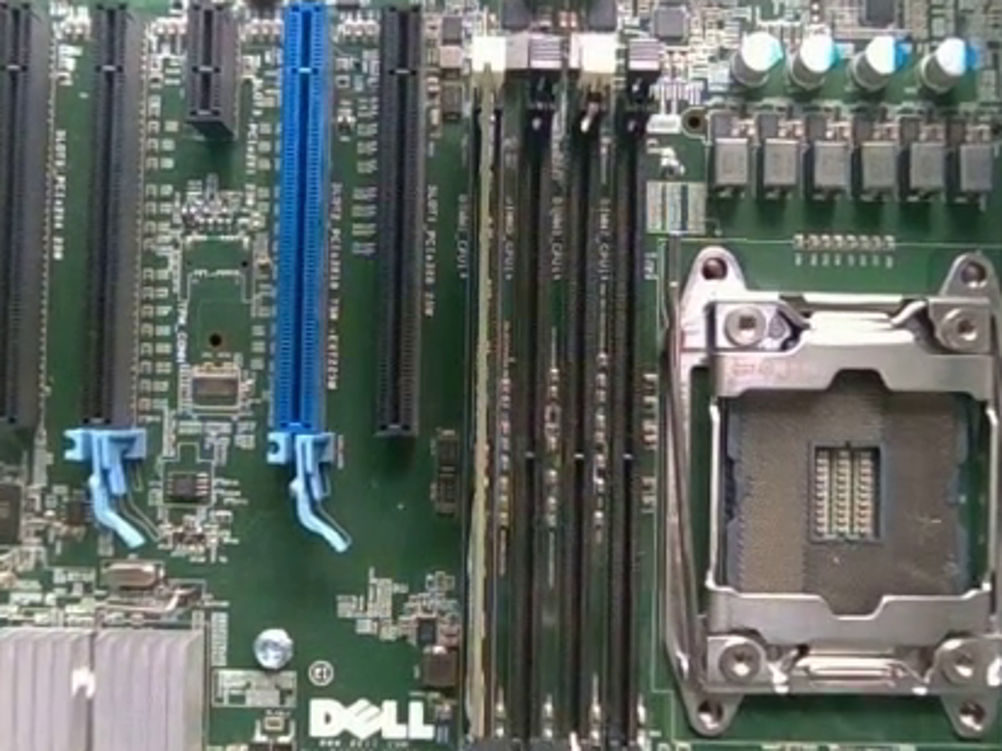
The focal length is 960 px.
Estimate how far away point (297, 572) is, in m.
0.205
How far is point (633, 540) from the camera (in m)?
0.203
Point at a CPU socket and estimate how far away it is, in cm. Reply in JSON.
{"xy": [840, 467], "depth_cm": 20.3}
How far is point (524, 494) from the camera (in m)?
0.203
